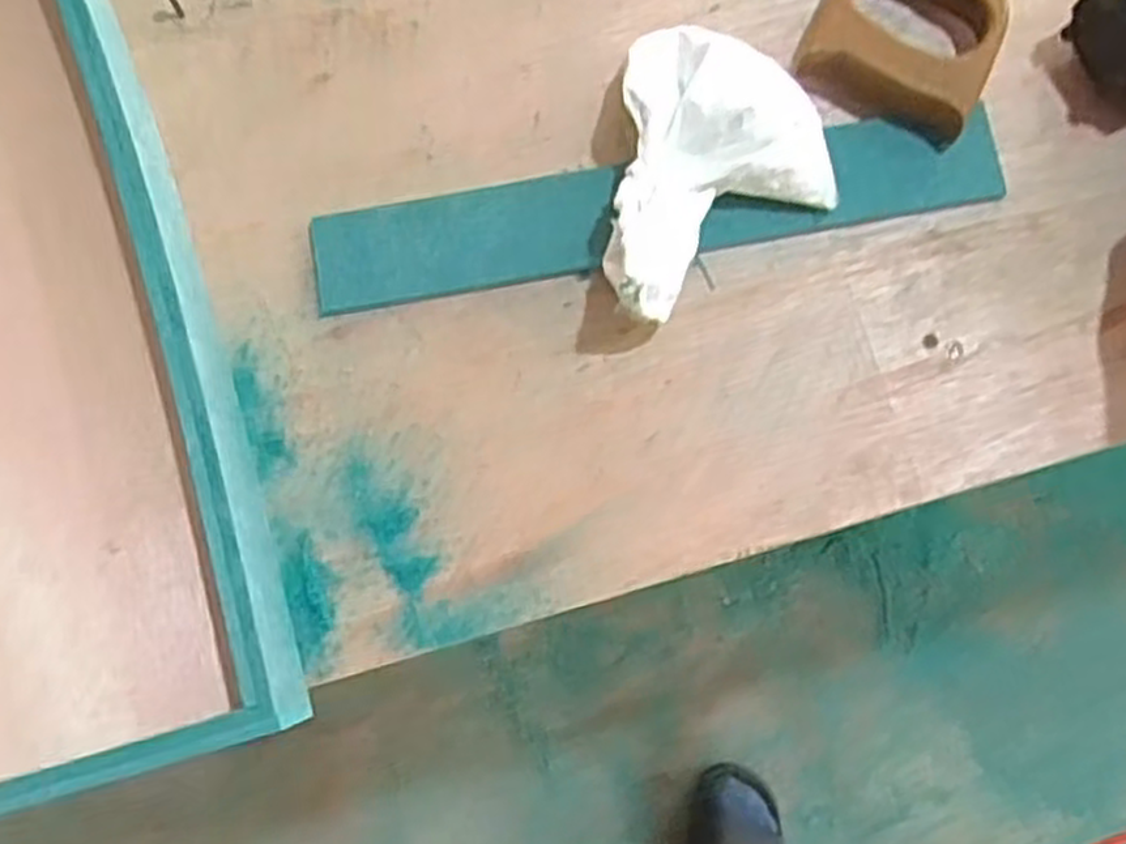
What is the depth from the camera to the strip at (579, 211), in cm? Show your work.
Opposite edges: (315, 268), (995, 149)
True span across the line of sight ≈ 34.5 cm
Span in the image = √((995 − 315)² + (268 − 149)²) = 690 px
Focal length ≈ 990 px
Depth = focal length × true span / span in the image = 990 × 34.5 / 690 = 49.5 cm
